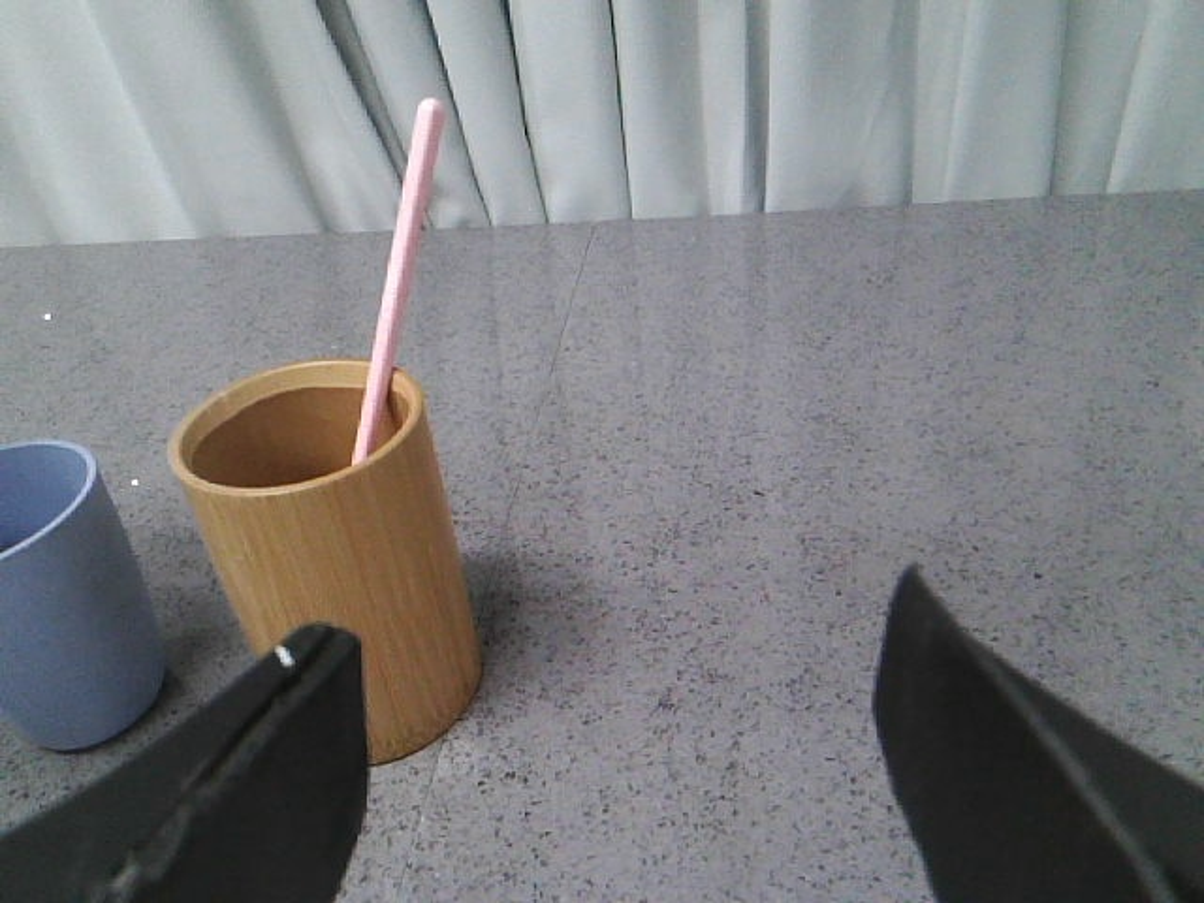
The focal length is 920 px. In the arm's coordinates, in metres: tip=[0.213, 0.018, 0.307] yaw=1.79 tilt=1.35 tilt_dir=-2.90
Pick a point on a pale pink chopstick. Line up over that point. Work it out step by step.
Pale pink chopstick: pixel (427, 123)
Going straight down, the gripper lands: below the picture
Offset right in the picture ≈ -0.057 m
Offset up in the picture ≈ 0.234 m
Picture right, in the arm's axes = (cos(yaw), sin(yaw)) = (cos(1.79), sin(1.79)) = (-0.217, 0.976)
Picture up, in the arm's axes = (-sin(yaw), cos(yaw)) = (-0.976, -0.217)
Move = offset right · picture right + offset up · picture up = -0.057 · (-0.217, 0.976) + 0.234 · (-0.976, -0.217) = (-0.216, -0.106) m
New position = tip + move = (0.213, 0.018) + (-0.216, -0.106) = (-0.003, -0.088) m
Distance to move = √((-0.216)² + (-0.106)²) = 0.241 m
Lined up before moving (within 0.02 m)? 0.241 ≥ 0.02, so no
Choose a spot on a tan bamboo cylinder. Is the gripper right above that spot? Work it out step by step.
Tan bamboo cylinder: pixel (315, 537)
Going straight down, the gripper lands: below the picture
Offset right in the picture ≈ -0.102 m
Offset up in the picture ≈ 0.141 m
Picture right, in the arm's axes = (cos(yaw), sin(yaw)) = (cos(1.79), sin(1.79)) = (-0.217, 0.976)
Picture up, in the arm's axes = (-sin(yaw), cos(yaw)) = (-0.976, -0.217)
Move = offset right · picture right + offset up · picture up = -0.102 · (-0.217, 0.976) + 0.141 · (-0.976, -0.217) = (-0.115, -0.130) m
New position = tip + move = (0.213, 0.018) + (-0.115, -0.130) = (0.098, -0.112) m
Distance to move = √((-0.115)² + (-0.130)²) = 0.174 m
Lined up (within 0.02 m)? 0.174 ≥ 0.02, so no
